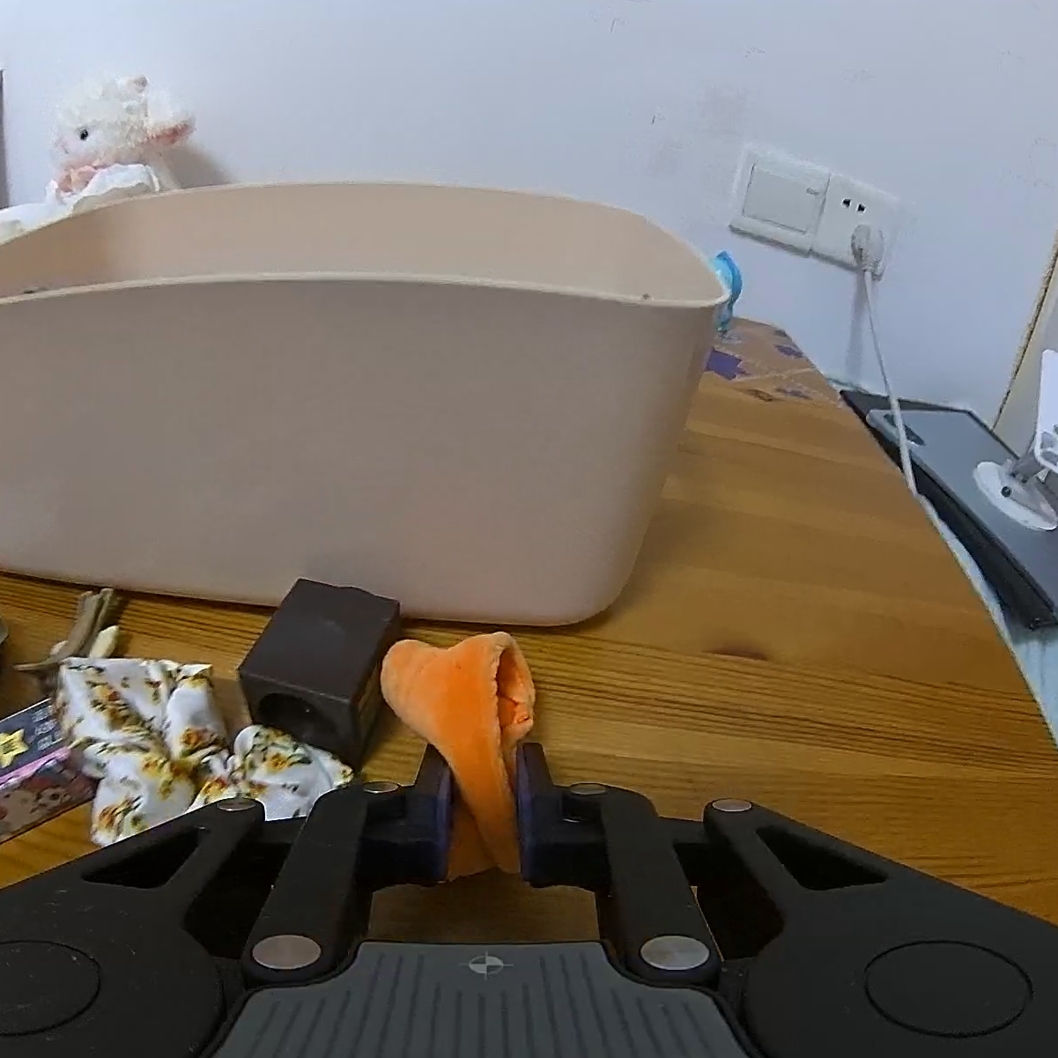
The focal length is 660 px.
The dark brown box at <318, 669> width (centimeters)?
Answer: 3.5
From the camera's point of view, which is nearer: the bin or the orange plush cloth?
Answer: orange plush cloth
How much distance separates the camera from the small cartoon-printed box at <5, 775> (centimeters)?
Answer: 13.5
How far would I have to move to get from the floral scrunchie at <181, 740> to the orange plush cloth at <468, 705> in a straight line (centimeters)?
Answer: 7.9
